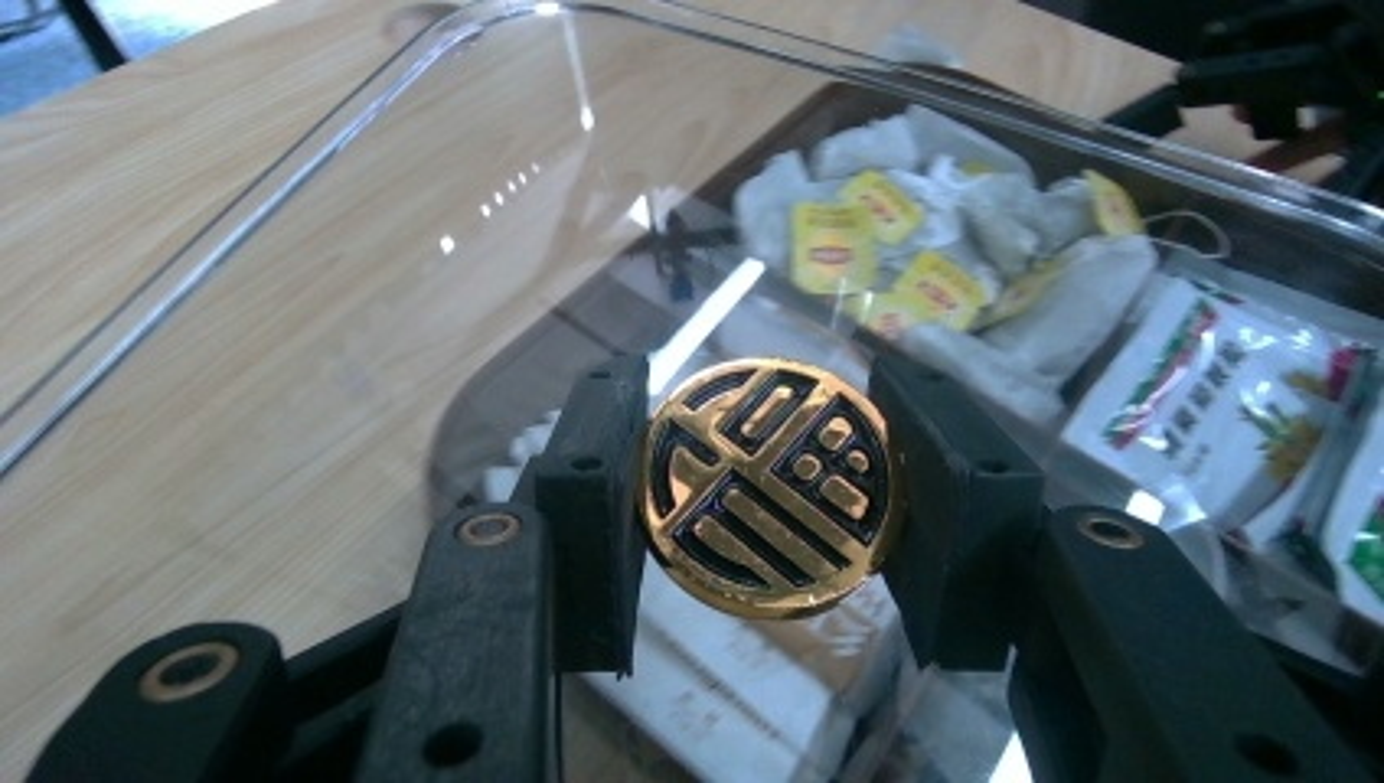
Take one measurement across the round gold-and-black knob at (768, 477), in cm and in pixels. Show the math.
Real span ~ 3.7 cm
Opposite edges: (768, 360), (768, 618)
Span in pixels = 618 - 360 = 258 px
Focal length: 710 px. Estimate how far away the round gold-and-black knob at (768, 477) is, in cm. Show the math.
Distance = focal length * real span / span in pixels = 710 * 3.7 / 258 = 10.2 cm
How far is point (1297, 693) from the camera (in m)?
0.05
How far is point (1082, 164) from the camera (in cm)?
25.8
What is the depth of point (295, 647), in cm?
20.2
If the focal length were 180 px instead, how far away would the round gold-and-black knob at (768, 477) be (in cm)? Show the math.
Distance = focal length * real span / span in pixels = 180 * 3.7 / 258 = 2.6 cm
